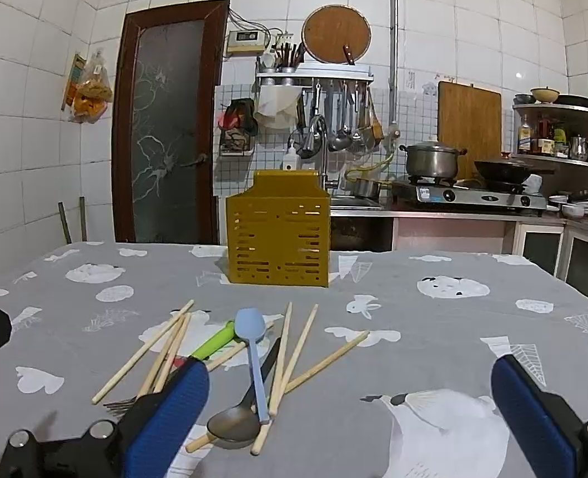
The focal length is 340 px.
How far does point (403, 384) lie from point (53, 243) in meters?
1.868

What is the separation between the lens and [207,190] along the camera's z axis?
5.929ft

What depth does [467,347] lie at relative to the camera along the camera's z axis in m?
0.303

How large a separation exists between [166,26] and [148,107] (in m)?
0.498

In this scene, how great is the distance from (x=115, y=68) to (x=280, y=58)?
0.989 metres

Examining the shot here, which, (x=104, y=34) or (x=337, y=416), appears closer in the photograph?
(x=337, y=416)

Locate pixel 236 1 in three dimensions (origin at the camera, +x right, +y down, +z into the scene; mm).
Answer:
(-379, -1324, 1576)

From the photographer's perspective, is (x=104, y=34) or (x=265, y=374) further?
(x=104, y=34)

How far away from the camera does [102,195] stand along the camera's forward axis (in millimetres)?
1801

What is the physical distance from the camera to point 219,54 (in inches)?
64.67

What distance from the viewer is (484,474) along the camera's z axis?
0.490ft

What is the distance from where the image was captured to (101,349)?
1.012 ft

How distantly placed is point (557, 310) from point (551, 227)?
49.10 inches

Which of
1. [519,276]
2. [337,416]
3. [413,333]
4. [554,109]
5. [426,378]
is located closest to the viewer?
[337,416]

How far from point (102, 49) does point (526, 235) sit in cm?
251.8

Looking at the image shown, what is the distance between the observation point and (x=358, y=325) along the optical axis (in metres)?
0.370

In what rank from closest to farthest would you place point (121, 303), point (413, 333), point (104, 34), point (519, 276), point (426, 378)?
point (426, 378) → point (413, 333) → point (121, 303) → point (519, 276) → point (104, 34)

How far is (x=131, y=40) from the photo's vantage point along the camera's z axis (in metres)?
1.611

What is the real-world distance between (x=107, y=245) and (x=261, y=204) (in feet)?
1.472

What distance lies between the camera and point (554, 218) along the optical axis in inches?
50.47

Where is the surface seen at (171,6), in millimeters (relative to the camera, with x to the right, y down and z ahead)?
(-772, -1344, 1570)

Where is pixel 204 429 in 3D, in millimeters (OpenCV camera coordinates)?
(-68, 132, 211)

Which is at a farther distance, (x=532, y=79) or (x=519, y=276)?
(x=532, y=79)
